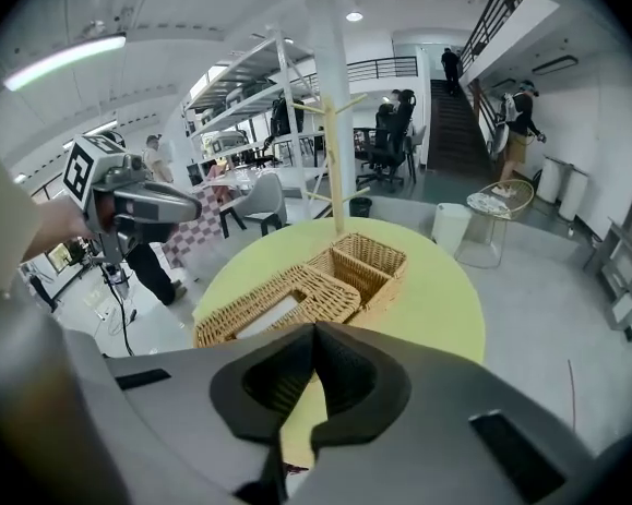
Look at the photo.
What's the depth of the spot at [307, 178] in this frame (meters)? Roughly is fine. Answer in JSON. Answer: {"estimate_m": 1.50}
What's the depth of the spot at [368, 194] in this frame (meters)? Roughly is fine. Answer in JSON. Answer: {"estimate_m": 1.78}
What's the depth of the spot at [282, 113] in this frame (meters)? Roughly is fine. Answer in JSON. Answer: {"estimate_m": 1.03}
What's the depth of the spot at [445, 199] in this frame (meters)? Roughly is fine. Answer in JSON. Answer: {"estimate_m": 1.49}
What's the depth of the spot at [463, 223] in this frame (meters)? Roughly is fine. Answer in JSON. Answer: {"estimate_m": 1.07}
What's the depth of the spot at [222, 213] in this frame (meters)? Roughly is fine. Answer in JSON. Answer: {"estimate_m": 1.07}
